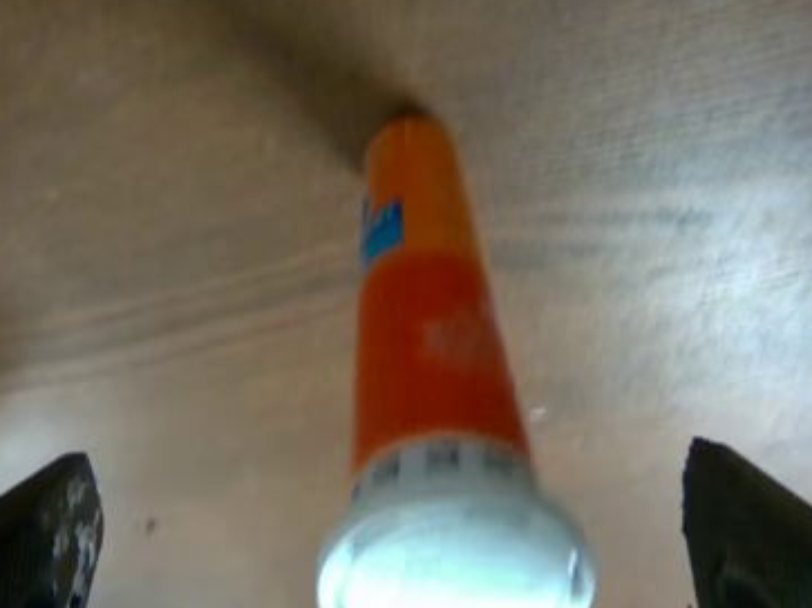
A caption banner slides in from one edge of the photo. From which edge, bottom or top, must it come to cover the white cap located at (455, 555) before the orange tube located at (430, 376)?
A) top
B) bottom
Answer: B) bottom
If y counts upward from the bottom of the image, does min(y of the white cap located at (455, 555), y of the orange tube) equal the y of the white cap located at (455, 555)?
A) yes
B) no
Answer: A) yes
